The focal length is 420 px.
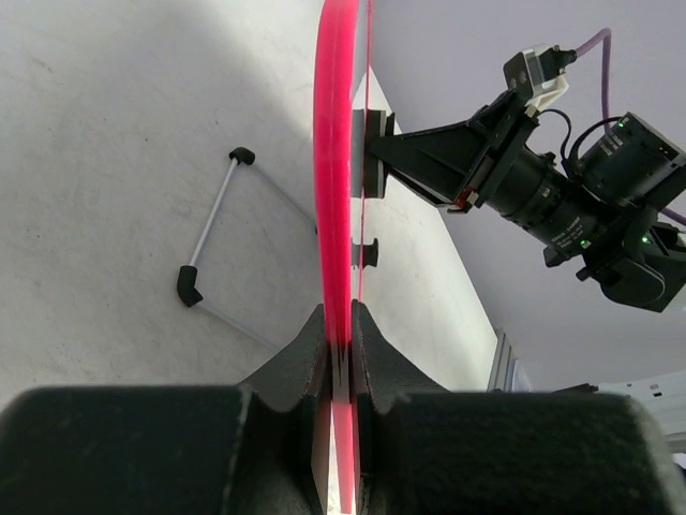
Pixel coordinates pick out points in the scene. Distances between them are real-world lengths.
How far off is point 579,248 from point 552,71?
5.84 inches

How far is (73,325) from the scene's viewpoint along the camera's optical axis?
0.659ft

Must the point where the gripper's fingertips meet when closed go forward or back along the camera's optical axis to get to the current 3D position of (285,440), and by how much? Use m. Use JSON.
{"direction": "back", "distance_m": 0.101}

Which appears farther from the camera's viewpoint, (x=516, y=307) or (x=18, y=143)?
(x=516, y=307)

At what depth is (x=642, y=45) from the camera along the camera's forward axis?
64.8 centimetres

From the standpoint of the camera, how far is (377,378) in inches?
3.21

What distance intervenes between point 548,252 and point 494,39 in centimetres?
51.8

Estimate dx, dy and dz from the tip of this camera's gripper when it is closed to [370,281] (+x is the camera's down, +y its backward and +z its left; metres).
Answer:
(0.002, -0.320, -0.028)

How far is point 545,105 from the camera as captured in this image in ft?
1.146

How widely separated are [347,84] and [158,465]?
7.1 centimetres

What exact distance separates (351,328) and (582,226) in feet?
1.020

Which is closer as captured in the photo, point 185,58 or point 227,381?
point 227,381

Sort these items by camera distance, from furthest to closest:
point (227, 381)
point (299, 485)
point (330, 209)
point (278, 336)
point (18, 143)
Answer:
point (278, 336), point (227, 381), point (18, 143), point (330, 209), point (299, 485)

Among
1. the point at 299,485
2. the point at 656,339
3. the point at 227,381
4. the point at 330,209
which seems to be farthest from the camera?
the point at 656,339

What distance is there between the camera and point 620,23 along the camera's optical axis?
2.137 ft

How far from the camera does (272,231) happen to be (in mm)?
356

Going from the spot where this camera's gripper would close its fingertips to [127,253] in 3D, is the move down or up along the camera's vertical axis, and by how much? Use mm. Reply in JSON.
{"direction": "up", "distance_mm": 23}

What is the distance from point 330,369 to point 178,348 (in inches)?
6.52

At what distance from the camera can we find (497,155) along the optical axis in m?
0.335

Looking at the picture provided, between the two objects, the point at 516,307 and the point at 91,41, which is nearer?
the point at 91,41

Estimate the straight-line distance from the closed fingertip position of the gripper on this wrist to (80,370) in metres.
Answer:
0.136

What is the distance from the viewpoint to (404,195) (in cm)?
66.8

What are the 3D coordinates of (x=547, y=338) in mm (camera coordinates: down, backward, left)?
(148, -837, -402)

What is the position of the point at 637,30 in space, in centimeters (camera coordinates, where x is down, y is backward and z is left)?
(-36.2, -64.6, -45.1)

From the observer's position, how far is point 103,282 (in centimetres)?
22.0

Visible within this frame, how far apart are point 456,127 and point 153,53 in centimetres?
23.8

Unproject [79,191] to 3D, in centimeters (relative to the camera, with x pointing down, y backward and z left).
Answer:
(-4.0, -22.7, 14.6)
